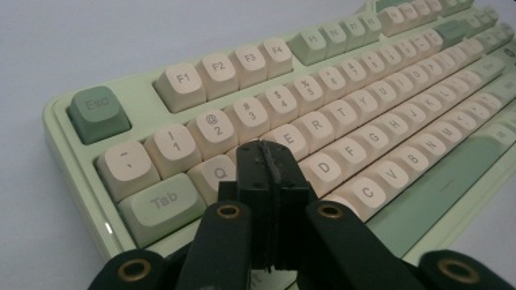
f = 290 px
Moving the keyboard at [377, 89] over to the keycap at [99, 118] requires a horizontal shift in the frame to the left.
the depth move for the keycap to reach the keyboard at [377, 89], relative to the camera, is farther
